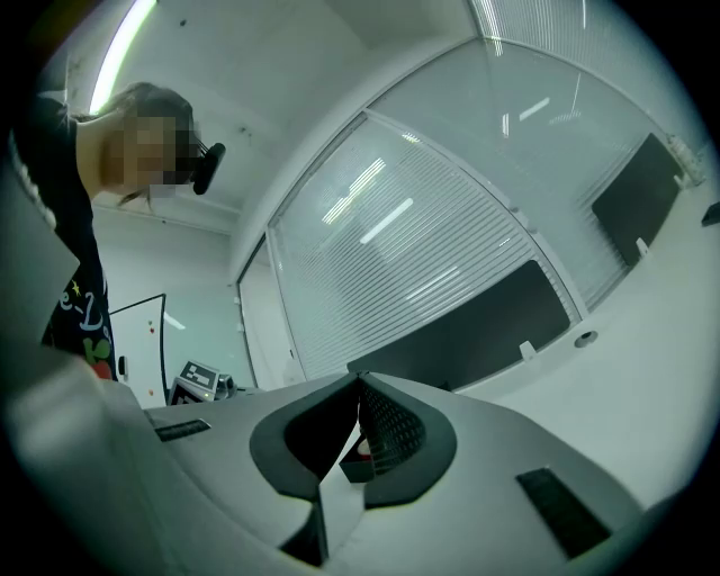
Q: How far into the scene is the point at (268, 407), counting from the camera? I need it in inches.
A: 2.2 inches
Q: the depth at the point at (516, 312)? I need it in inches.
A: 15.0 inches
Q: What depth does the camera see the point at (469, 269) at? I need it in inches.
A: 19.9 inches
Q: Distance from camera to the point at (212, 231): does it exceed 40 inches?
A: yep
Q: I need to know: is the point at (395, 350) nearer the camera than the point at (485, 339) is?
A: nope
